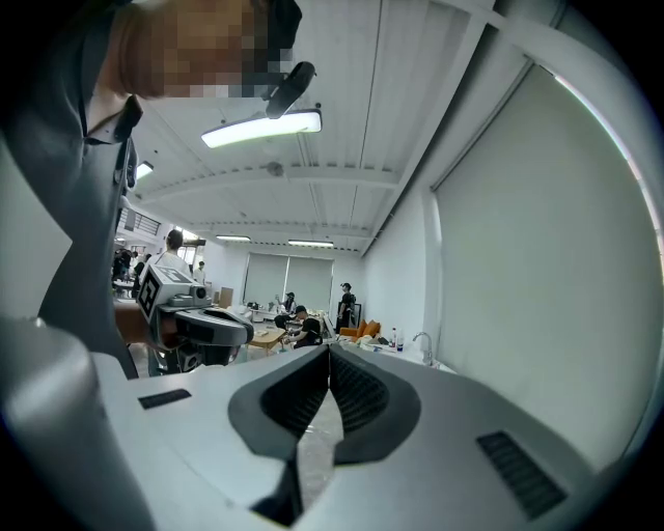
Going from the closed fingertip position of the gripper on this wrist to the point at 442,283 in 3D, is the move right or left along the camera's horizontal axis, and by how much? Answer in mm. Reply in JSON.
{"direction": "right", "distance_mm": 1073}

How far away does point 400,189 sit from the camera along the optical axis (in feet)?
5.895

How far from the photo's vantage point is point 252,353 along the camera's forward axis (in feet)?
8.046

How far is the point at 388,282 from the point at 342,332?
151.1cm

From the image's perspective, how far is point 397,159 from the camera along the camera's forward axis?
60.92 inches

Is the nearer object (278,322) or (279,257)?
(278,322)

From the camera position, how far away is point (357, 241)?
4207 millimetres

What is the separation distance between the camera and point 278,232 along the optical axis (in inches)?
145.44

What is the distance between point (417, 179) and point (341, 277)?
3.459 metres

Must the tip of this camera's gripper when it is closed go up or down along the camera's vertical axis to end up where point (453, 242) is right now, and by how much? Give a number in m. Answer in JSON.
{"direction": "up", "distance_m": 0.302}

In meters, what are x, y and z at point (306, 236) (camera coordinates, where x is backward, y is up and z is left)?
(-4.062, 0.871, 0.642)

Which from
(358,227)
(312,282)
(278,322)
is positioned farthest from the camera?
(312,282)

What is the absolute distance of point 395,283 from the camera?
215.5 centimetres

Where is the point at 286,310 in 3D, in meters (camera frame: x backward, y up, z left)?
(-4.186, -1.125, 1.217)

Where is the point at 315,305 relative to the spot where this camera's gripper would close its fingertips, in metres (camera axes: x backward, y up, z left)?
(-4.504, -1.008, 0.441)

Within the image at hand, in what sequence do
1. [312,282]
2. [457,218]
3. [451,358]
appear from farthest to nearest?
[312,282], [457,218], [451,358]

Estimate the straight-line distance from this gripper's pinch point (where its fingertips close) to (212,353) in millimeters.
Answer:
177

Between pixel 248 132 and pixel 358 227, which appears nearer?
pixel 248 132

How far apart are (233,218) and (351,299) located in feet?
12.484

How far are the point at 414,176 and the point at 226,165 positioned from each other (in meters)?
2.529

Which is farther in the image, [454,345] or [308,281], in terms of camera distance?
[308,281]

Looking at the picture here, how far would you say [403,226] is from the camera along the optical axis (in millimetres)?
2058

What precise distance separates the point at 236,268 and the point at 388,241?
457.3cm

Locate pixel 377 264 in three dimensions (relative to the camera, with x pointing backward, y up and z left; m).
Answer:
(-3.414, 0.110, -1.028)

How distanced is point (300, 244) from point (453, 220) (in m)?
3.361

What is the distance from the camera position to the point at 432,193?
1495 millimetres

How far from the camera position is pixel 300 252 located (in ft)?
15.686
